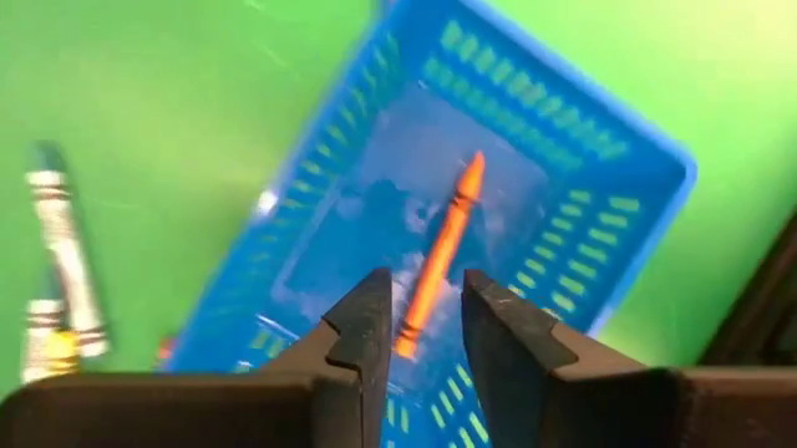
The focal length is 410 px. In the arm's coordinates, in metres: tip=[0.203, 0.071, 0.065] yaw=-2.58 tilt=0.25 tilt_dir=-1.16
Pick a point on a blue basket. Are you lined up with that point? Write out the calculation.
Blue basket: at (547, 162)
Going straight down, the gripper lands at: (415, 243)
Offset right in the picture ≈ 0.057 m
Offset up in the picture ≈ 0.035 m
Picture right, in the arm's axes = (cos(yaw), sin(yaw)) = (cos(-2.58), sin(-2.58)) = (-0.846, -0.533)
Picture up, in the arm's axes = (-sin(yaw), cos(yaw)) = (0.533, -0.846)
Move = offset right * picture right + offset up * picture up = 0.057 * (-0.846, -0.533) + 0.035 * (0.533, -0.846) = (-0.030, -0.060) m
New position = tip + move = (0.203, 0.071) + (-0.030, -0.060) = (0.173, 0.011) m
Length of the move = sqrt((-0.030)^2 + (-0.060)^2) = 0.067 m
Lined up (within 0.02 m)? 0.067 >= 0.02, so no
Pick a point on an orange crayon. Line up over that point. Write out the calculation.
Orange crayon: at (443, 243)
Going straight down, the gripper lands at: (415, 243)
Offset right in the picture ≈ 0.012 m
Offset up in the picture ≈ 0.001 m
Picture right, in the arm's axes = (cos(yaw), sin(yaw)) = (cos(-2.58), sin(-2.58)) = (-0.846, -0.533)
Picture up, in the arm's axes = (-sin(yaw), cos(yaw)) = (0.533, -0.846)
Move = offset right * picture right + offset up * picture up = 0.012 * (-0.846, -0.533) + 0.001 * (0.533, -0.846) = (-0.010, -0.007) m
New position = tip + move = (0.203, 0.071) + (-0.010, -0.007) = (0.193, 0.064) m
Length of the move = sqrt((-0.010)^2 + (-0.007)^2) = 0.012 m
Already lined up (within 0.02 m)? 0.012 < 0.02, so yes
